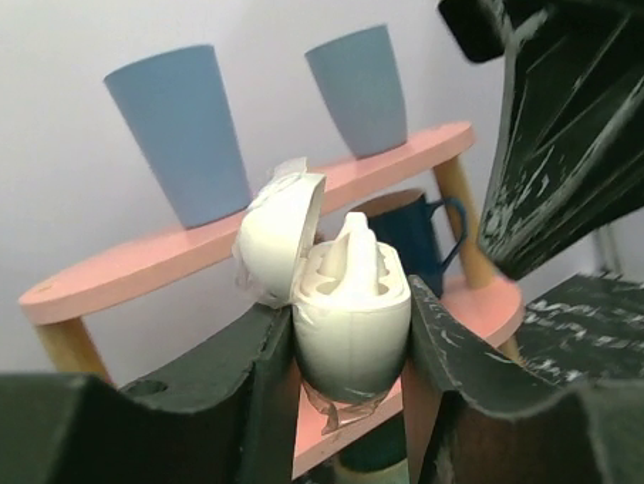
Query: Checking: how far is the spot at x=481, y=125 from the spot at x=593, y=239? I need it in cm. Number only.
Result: 31.6
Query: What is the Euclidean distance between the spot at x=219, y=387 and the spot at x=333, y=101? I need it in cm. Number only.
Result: 43.8
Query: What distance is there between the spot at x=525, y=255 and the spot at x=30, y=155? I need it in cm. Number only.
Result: 59.5
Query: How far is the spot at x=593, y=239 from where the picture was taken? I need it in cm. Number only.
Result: 95.9
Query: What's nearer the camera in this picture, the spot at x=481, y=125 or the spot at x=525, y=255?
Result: spot at x=525, y=255
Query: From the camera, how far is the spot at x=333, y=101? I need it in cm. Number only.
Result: 48.9
